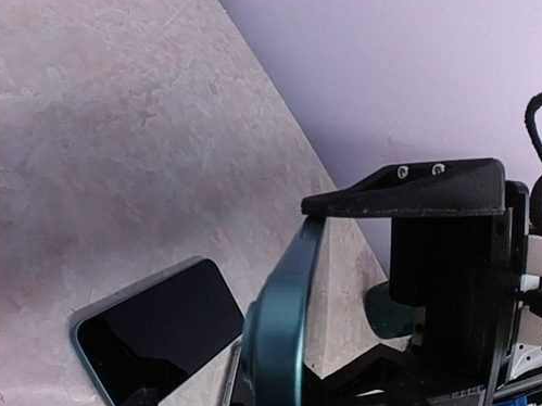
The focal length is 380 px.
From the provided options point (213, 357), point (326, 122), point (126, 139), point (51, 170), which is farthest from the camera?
point (326, 122)

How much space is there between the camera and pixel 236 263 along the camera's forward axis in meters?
0.36

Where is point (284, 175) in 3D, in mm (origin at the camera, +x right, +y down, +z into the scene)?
(17, -36, 502)

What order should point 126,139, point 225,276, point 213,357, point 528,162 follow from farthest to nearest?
1. point 528,162
2. point 225,276
3. point 126,139
4. point 213,357

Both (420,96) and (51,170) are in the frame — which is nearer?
(51,170)

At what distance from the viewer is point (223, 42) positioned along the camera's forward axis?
547mm

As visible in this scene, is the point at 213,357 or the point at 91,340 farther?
the point at 213,357

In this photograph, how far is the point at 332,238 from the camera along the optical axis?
0.53 meters

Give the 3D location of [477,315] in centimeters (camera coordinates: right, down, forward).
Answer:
(9.3, 5.0, 15.0)

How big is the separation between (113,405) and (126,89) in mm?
277

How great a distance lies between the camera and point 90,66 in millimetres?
315

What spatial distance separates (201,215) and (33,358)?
0.655 ft

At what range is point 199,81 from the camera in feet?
1.47

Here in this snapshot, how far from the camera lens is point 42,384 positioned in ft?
0.57

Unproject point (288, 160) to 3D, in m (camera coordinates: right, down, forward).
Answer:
(0.024, -0.060, 0.534)

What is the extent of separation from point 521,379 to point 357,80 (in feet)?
2.25

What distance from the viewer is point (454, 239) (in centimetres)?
16.6

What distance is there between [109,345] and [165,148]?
0.20m

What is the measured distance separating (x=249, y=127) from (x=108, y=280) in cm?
30.1

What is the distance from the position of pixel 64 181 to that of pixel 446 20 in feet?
1.95

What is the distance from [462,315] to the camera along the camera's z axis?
158 millimetres

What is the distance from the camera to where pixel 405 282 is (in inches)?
7.22

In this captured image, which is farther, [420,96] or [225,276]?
[420,96]
